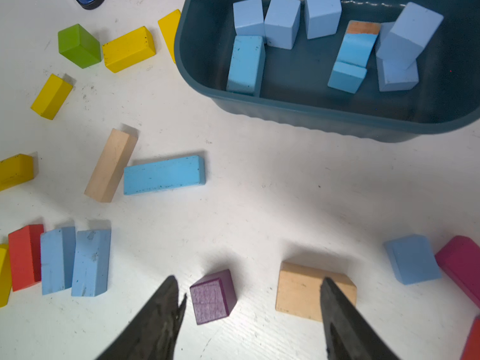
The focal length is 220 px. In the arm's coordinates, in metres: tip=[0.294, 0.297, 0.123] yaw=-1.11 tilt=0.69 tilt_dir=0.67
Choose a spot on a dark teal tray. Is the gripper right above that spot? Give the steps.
Dark teal tray: at (464, 59)
Spot straight below the gripper: (271, 250)
Offset right in the picture: about 0.161 m
Offset up in the picture: about 0.148 m
Picture right, in the arm's axes = (cos(yaw), sin(yaw)) = (cos(-1.11), sin(-1.11)) = (0.445, -0.896)
Picture up, in the arm's axes = (-sin(yaw), cos(yaw)) = (0.896, 0.445)
Move = offset right * picture right + offset up * picture up = 0.161 * (0.445, -0.896) + 0.148 * (0.896, 0.445) = (0.204, -0.078) m
Goal = tip + move = (0.294, 0.297) + (0.204, -0.078) = (0.498, 0.219) m
Distance to move = sqrt(0.204^2 + (-0.078)^2) = 0.218 m
Lined up (within 0.02 m)? 0.218 >= 0.02, so no
